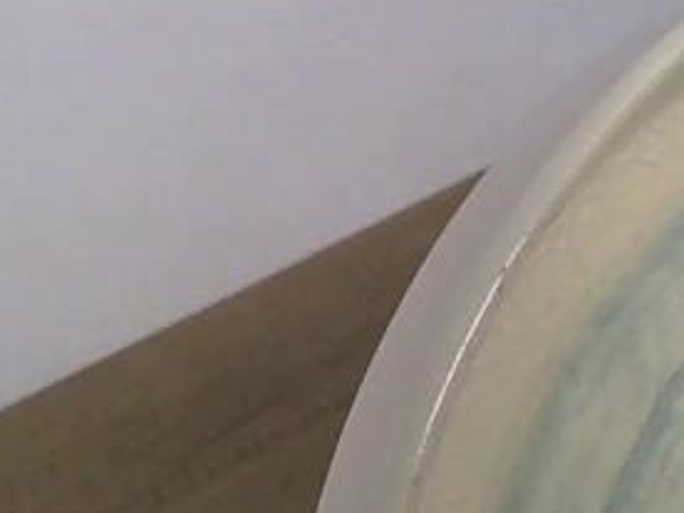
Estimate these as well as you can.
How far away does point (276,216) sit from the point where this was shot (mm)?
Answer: 472 millimetres.
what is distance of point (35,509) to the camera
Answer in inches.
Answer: 16.0 inches.
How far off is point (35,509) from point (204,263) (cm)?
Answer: 13.8 centimetres.
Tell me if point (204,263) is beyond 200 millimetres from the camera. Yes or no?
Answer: Yes.
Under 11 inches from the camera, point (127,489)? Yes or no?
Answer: No.
